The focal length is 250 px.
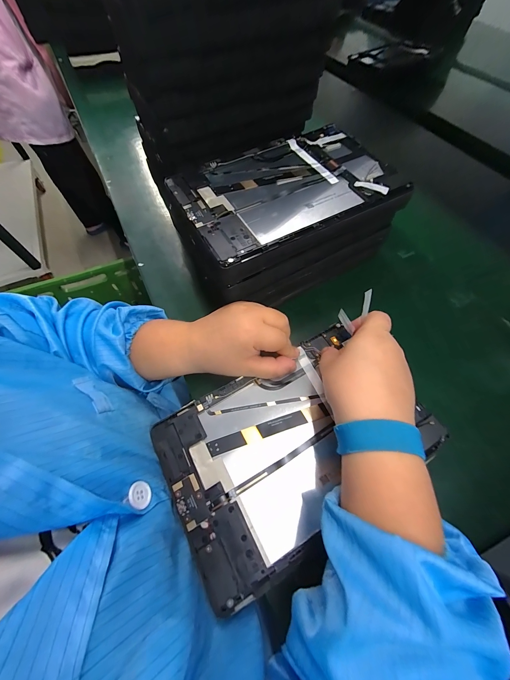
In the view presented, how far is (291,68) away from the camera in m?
0.333

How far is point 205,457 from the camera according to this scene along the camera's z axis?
0.231 metres

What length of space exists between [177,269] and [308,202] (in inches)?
7.91

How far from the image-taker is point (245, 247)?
23.5 cm

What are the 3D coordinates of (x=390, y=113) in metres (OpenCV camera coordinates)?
(0.376, -0.635, 0.703)

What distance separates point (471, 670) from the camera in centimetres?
13.1

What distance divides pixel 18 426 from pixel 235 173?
30.8 centimetres

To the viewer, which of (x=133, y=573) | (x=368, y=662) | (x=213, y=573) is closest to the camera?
(x=368, y=662)

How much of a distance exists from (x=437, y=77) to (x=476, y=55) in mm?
509

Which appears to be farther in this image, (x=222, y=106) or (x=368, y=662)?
(x=222, y=106)

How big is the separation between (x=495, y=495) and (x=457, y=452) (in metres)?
0.041

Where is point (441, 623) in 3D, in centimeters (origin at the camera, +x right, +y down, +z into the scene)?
(8.5, 12.9, 12.0)

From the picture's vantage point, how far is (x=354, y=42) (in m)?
1.115

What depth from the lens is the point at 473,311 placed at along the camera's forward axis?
1.090 feet

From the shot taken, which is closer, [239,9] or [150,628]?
[150,628]

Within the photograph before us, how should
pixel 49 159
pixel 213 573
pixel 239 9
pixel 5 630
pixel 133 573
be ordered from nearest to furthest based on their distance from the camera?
pixel 5 630 → pixel 133 573 → pixel 213 573 → pixel 239 9 → pixel 49 159

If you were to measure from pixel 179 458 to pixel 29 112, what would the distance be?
127.6cm

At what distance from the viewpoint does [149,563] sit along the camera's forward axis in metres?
0.163

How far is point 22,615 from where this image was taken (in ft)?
0.370

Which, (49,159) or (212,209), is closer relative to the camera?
(212,209)

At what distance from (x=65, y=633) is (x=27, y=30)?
62.46 inches

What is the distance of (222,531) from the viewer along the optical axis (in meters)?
0.205

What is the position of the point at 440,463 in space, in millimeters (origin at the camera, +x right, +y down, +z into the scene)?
(177, 117, 248)
